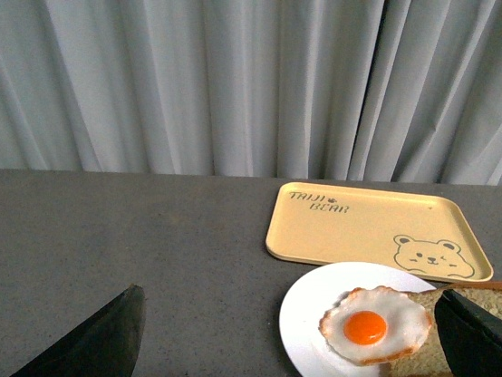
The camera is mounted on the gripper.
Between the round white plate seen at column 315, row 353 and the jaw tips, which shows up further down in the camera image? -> the round white plate seen at column 315, row 353
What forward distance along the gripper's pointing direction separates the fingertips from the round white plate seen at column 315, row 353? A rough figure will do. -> 17 cm
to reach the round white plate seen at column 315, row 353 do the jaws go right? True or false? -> true
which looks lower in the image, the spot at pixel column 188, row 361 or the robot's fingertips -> the spot at pixel column 188, row 361
